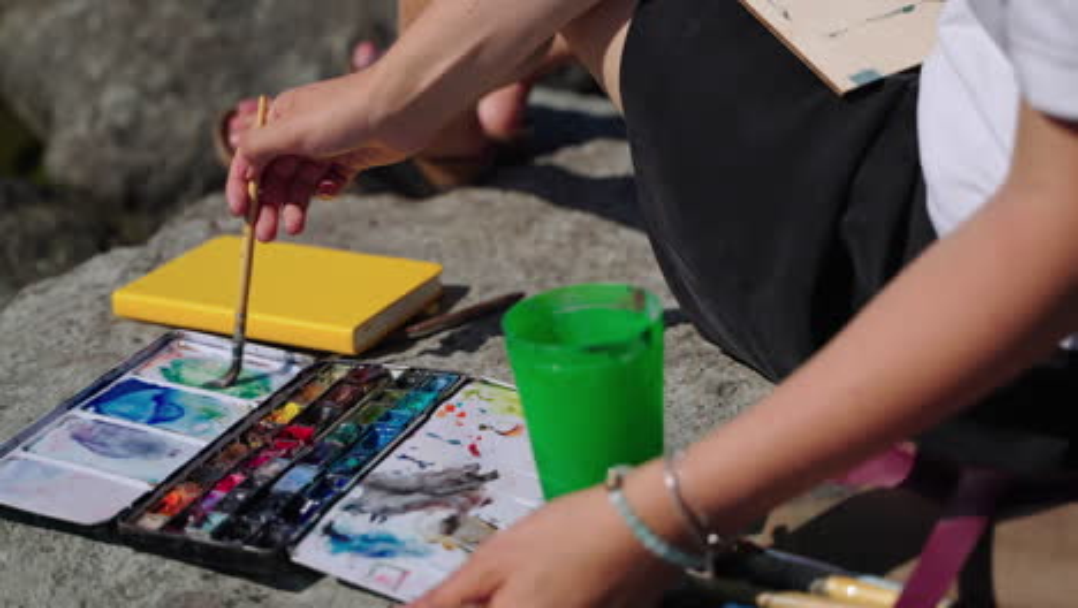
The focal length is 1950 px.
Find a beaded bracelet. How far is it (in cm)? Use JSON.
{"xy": [648, 533], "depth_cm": 88.1}
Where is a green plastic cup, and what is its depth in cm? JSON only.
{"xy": [588, 381], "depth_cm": 95.6}
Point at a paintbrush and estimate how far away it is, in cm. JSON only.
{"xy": [243, 275], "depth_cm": 119.4}
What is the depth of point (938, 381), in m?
0.843
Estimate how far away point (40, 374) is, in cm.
126.9
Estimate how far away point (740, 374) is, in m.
1.195
